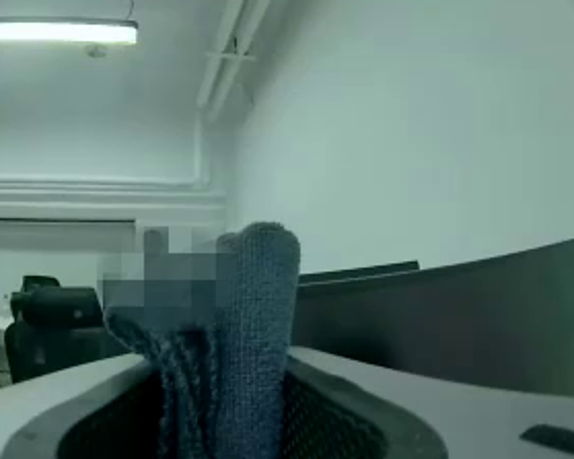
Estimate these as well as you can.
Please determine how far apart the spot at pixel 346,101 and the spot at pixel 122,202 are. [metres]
Around 2.41m
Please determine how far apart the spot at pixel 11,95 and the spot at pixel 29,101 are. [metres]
Around 0.25m
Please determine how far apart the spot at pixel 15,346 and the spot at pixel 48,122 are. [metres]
Around 2.73m
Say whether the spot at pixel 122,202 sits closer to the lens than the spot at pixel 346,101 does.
No
